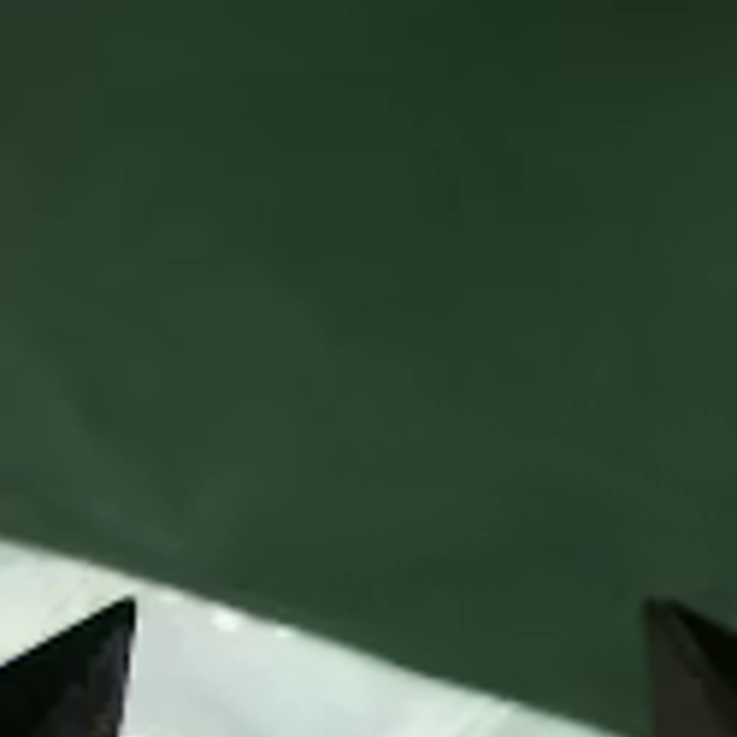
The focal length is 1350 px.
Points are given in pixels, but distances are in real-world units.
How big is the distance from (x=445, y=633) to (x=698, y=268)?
0.117 metres

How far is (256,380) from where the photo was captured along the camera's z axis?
321 millimetres

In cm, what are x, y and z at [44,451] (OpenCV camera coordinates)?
(-9.2, 2.3, 38.3)

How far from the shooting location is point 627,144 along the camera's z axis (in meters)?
0.242

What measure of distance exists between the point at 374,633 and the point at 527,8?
15.9 centimetres

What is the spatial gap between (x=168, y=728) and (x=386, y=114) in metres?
0.215

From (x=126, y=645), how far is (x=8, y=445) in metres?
0.216

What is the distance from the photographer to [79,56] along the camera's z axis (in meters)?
0.314

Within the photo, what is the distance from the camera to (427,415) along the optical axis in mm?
293

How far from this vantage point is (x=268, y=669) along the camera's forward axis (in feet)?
1.188

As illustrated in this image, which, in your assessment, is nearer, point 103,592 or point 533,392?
point 533,392

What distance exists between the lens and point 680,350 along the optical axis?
25.0 centimetres

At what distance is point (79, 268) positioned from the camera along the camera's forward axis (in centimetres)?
34.3

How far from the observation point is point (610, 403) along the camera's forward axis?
0.867ft

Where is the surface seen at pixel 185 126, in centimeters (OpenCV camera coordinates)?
(-4.1, -5.4, 30.3)

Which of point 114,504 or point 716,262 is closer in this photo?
point 716,262

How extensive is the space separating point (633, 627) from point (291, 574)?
95mm

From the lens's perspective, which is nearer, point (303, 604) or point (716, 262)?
point (716, 262)

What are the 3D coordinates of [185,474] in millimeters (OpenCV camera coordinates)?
(-47, 28, 350)

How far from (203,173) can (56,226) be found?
5.6 cm

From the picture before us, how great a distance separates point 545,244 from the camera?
0.260 metres
